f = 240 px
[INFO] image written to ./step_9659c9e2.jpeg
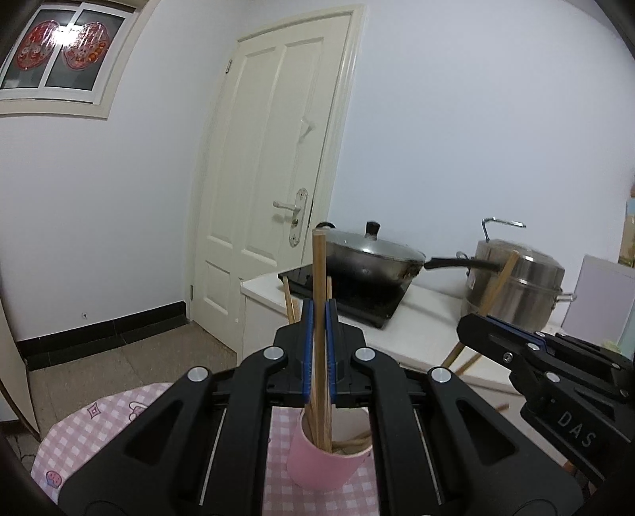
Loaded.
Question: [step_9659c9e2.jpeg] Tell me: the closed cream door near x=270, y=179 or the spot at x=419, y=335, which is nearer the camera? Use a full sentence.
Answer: Looking at the closed cream door near x=270, y=179 and the spot at x=419, y=335, what sits nearer the lens is the spot at x=419, y=335.

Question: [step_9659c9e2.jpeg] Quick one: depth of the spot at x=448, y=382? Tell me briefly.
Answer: The spot at x=448, y=382 sits 2.3 in from the camera.

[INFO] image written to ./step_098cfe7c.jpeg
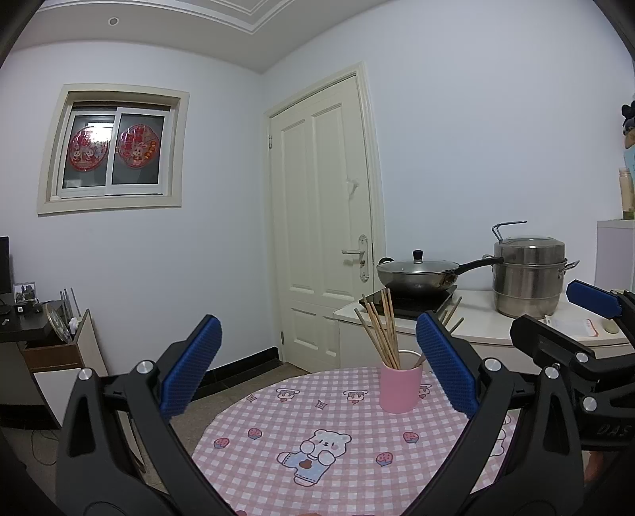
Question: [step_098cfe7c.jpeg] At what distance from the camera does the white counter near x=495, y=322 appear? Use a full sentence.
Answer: The white counter near x=495, y=322 lies at roughly 22.2 in from the camera.

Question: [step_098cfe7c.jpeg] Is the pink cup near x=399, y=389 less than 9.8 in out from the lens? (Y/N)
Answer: N.

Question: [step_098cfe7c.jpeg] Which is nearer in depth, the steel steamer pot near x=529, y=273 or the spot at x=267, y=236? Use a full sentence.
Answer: Between the steel steamer pot near x=529, y=273 and the spot at x=267, y=236, the lens is nearest to the steel steamer pot near x=529, y=273.

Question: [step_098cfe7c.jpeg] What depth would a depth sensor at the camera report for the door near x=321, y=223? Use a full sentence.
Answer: From the look of it, the door near x=321, y=223 is 59.2 in from the camera.

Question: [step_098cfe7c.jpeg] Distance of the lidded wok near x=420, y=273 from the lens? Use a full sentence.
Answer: The camera is separated from the lidded wok near x=420, y=273 by 28.7 in.

